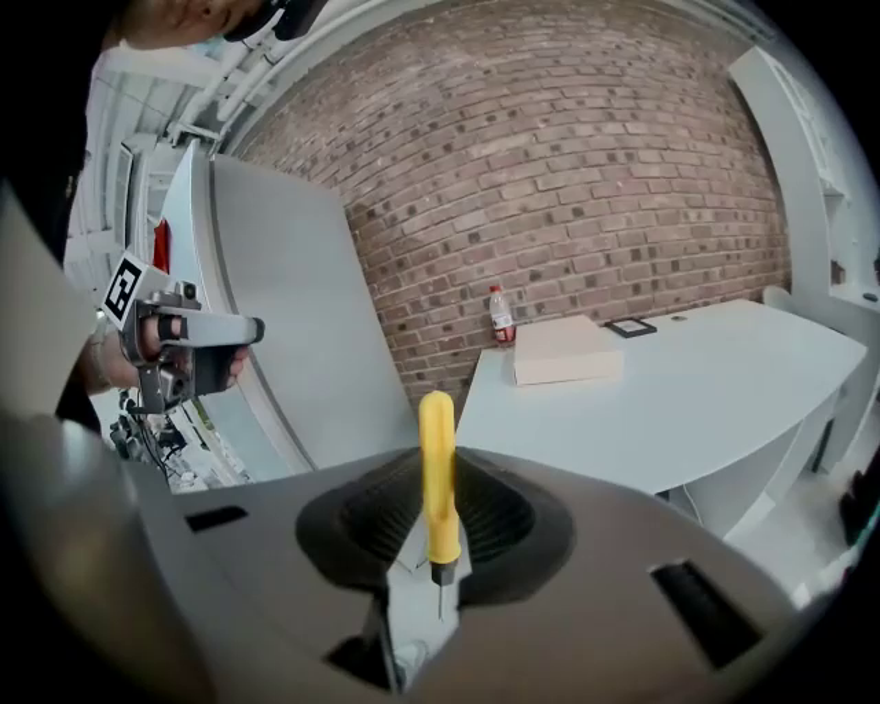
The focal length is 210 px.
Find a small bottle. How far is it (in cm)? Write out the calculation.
Pixel: (499, 315)
Edge pixels: (496, 287), (506, 342)
Span in pixels = sqrt((506 - 496)^2 + (342 - 287)^2) = 56 px
Physical span: about 19.0 cm
Distance = focal length * physical span / span in pixels = 210 * 19.0 / 56 = 71.2 cm
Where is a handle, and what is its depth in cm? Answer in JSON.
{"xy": [437, 462], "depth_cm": 10.8}
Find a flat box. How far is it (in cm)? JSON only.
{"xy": [564, 354], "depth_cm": 42.7}
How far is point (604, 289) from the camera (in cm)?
61.3
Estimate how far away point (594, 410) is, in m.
0.320
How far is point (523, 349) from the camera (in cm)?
51.8
